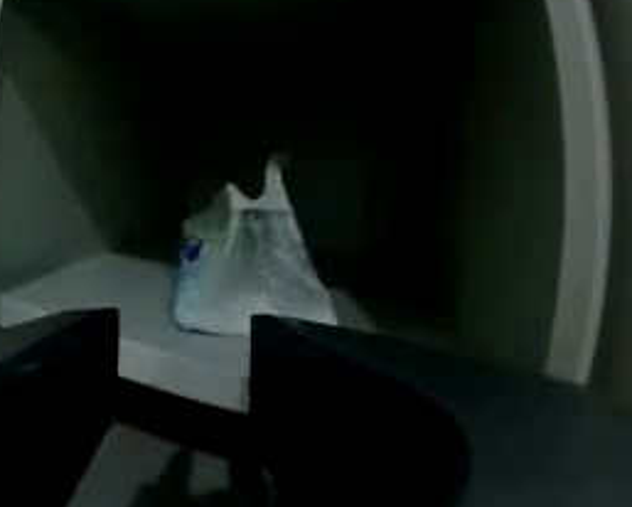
Would you say the bag @ (256, 257) sits under 100 millimeters away from the camera?
No

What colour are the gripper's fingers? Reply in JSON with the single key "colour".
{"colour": "black"}

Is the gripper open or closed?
It is open.

Work out how far pixel (271, 222) is from the camera's viewpoint.
Pixel (271, 222) lies at roughly 197 millimeters from the camera.

If I'm looking through this camera, how far away is pixel (163, 358)?
The depth of pixel (163, 358) is 168 millimeters.

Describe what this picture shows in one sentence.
A pale plastic bag with blue markings sits on a light shelf inside a dark compartment, with a gripper's black fingers in front of it.

